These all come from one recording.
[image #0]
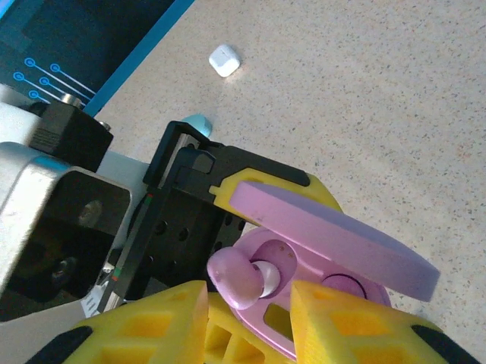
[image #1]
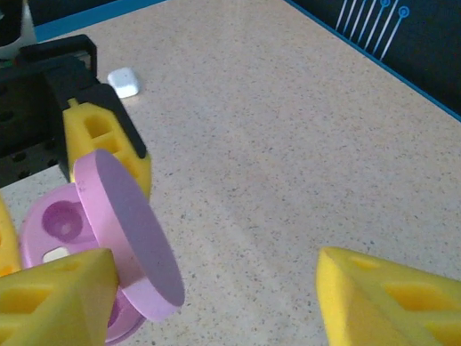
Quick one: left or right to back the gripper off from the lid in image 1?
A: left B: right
B
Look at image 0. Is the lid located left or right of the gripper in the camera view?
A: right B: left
A
